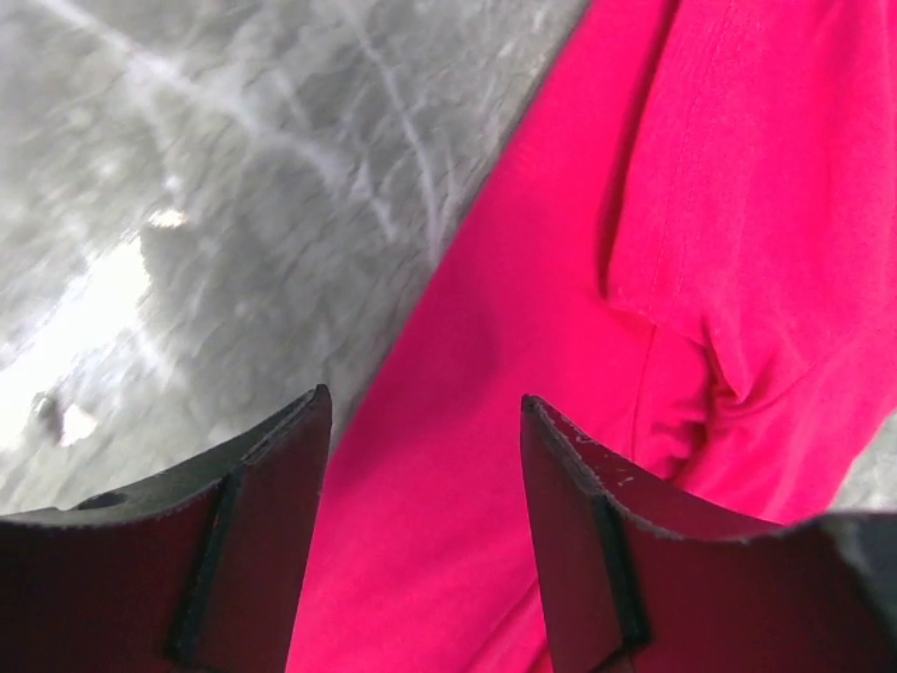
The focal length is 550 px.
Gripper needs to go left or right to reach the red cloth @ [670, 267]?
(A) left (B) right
B
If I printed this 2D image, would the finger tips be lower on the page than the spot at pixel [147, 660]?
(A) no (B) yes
A
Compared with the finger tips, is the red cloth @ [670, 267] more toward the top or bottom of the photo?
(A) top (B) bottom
A
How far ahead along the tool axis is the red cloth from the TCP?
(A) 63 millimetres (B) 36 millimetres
B
